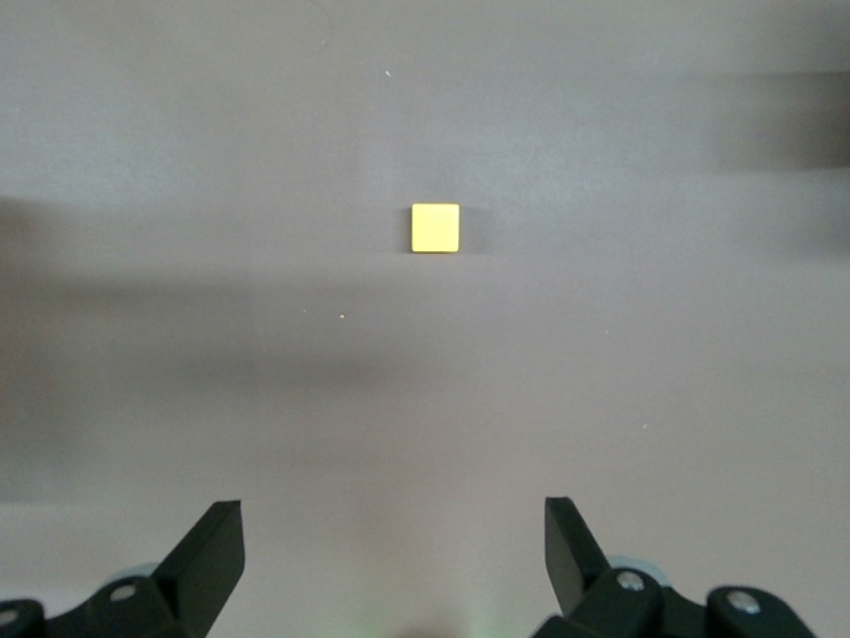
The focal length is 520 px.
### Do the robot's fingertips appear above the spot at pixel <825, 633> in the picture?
yes

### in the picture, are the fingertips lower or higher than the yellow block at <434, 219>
lower

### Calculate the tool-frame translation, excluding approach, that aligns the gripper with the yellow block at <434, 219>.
right by 2.2 cm, then up by 12.2 cm

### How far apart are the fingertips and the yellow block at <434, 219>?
41.8 cm

